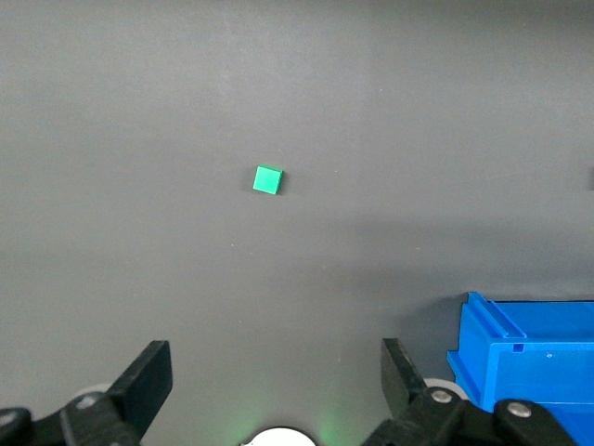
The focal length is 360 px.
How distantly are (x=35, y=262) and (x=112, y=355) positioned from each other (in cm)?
21.7

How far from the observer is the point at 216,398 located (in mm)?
684

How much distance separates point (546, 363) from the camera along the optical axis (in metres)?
0.600

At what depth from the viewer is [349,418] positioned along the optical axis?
68.0 centimetres

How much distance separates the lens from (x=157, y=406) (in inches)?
5.43

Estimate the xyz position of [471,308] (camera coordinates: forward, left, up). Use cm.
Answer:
(57.5, -27.5, -13.0)

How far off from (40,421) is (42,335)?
712mm

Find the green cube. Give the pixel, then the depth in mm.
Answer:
[267, 181], 555 mm

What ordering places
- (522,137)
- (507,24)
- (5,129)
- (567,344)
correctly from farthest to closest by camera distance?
1. (5,129)
2. (522,137)
3. (507,24)
4. (567,344)

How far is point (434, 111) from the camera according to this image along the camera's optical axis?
53.3 cm

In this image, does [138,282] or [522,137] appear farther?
[138,282]

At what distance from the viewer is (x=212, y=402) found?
2.254 feet

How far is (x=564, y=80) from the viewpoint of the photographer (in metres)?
0.514

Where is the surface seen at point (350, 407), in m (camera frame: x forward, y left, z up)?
(0.674, -0.095, -0.340)

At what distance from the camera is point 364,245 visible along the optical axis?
0.593 m

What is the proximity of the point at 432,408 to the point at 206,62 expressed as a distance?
554 mm

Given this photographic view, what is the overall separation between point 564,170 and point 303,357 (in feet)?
1.718

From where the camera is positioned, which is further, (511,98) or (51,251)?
(51,251)
